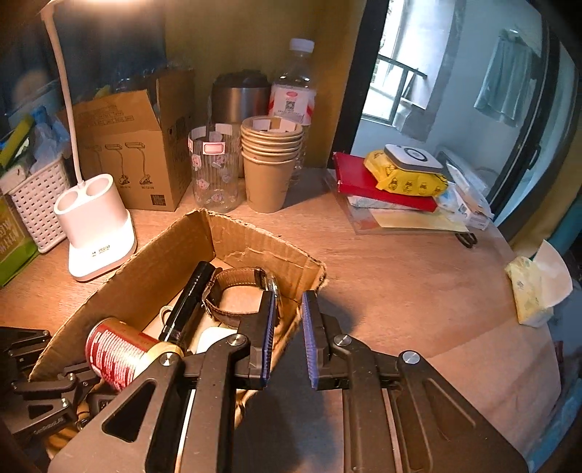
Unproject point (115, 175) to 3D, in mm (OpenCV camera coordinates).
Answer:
(-232, -84, 227)

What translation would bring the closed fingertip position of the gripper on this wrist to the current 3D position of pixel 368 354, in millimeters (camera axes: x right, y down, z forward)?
(28, 6, -60)

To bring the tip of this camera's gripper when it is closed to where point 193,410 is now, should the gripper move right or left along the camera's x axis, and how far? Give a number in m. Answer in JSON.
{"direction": "left", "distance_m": 0.026}

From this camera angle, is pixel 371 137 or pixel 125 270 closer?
pixel 125 270

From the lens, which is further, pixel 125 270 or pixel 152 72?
pixel 152 72

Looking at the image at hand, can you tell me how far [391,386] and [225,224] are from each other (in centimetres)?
17.5

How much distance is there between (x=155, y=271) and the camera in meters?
0.167

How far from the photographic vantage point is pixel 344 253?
267 millimetres

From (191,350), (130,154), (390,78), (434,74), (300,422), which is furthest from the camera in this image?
(390,78)

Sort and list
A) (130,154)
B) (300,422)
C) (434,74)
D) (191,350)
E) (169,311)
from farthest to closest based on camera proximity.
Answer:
(434,74)
(130,154)
(169,311)
(191,350)
(300,422)

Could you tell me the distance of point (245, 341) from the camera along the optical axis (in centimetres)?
7.6

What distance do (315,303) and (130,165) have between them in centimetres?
27.0

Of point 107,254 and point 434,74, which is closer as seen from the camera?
point 107,254

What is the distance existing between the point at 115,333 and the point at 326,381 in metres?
0.141

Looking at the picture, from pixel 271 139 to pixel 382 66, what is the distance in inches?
97.19

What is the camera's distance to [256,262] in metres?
0.204

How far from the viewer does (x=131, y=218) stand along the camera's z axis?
245 millimetres

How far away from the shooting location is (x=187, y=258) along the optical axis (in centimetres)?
19.6

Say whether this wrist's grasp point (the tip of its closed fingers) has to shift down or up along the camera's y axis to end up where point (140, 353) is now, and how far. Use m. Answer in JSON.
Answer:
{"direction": "down", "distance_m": 0.037}

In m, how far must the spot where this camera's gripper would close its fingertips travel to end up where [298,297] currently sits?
0.074

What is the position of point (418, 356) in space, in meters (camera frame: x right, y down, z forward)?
(0.048, 0.044, 0.064)

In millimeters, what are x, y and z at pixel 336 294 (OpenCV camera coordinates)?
(51, 60, 225)

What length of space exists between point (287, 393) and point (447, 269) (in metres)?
0.271

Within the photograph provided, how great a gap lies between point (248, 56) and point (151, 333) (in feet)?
1.248

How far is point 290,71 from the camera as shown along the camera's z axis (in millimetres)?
234

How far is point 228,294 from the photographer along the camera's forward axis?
0.204m

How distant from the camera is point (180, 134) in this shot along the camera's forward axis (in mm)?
246
